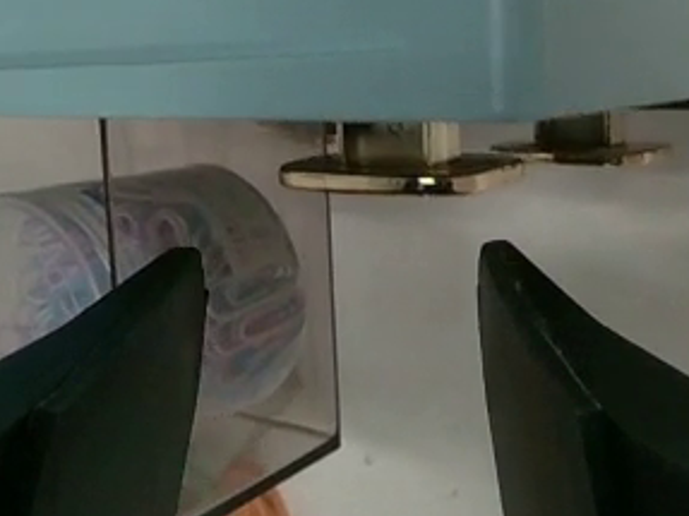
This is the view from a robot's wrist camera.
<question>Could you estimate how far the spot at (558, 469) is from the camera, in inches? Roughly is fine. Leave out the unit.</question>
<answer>3</answer>
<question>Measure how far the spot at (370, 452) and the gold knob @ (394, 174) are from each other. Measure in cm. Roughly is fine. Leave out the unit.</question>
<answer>19</answer>
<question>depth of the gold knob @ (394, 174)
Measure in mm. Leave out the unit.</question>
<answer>145</answer>
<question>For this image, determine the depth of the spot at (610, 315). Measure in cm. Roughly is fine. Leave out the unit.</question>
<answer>26</answer>
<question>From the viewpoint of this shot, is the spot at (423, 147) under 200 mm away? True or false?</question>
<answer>true</answer>
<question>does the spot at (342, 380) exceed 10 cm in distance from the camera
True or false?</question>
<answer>true</answer>
